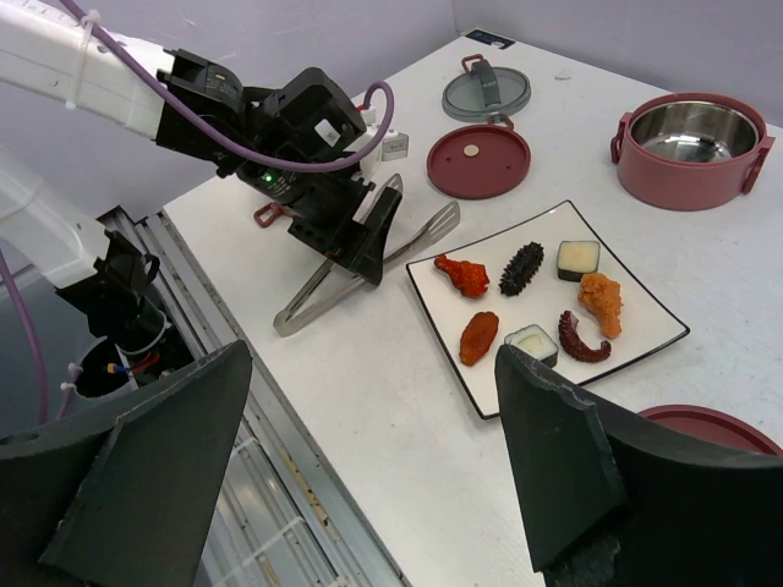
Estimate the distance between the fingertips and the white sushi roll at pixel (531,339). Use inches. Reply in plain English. 13.5 inches, roughly.
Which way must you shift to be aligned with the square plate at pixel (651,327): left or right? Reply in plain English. Looks like right.
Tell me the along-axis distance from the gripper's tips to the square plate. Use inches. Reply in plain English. About 7.5 inches along the axis.
